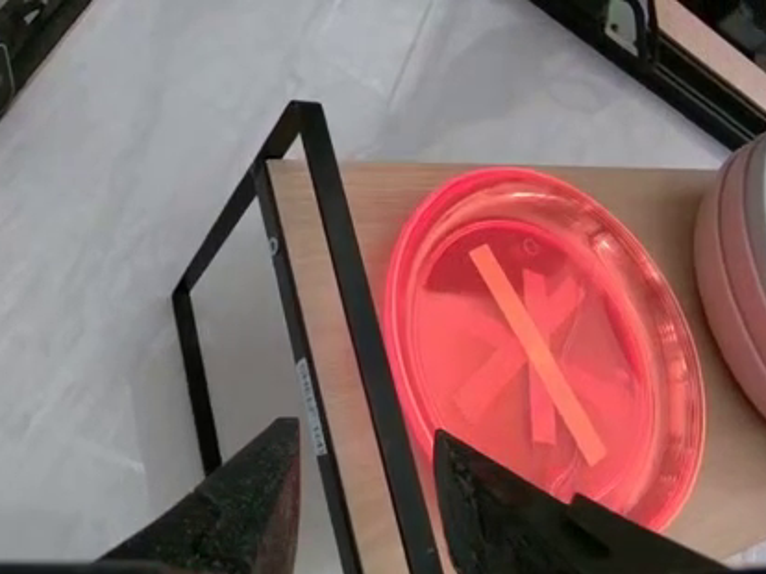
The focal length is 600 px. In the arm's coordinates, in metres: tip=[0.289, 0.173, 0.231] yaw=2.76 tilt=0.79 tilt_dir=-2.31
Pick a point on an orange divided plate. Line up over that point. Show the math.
Orange divided plate: at (543, 350)
Going straight down, the gripper lands at: (171, 519)
Offset right in the picture ≈ 0.124 m
Offset up in the picture ≈ 0.061 m
Picture right, in the arm's axes = (cos(yaw), sin(yaw)) = (cos(2.76), sin(2.76)) = (-0.928, 0.372)
Picture up, in the arm's axes = (-sin(yaw), cos(yaw)) = (-0.372, -0.928)
Move = offset right · picture right + offset up · picture up = 0.124 · (-0.928, 0.372) + 0.061 · (-0.372, -0.928) = (-0.138, -0.010) m
Goal = tip + move = (0.289, 0.173) + (-0.138, -0.010) = (0.151, 0.163) m
Distance to move = √((-0.138)² + (-0.010)²) = 0.138 m
Lined up already (within 0.02 m)? 0.138 ≥ 0.02, so no
